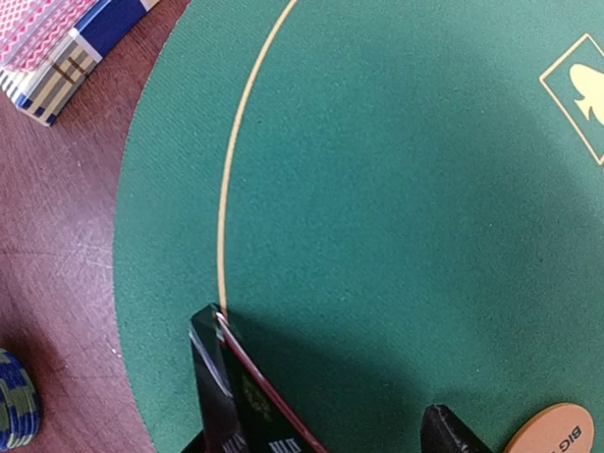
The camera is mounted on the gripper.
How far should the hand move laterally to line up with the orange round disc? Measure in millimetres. right by 82 millimetres
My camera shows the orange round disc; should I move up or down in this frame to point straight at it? down
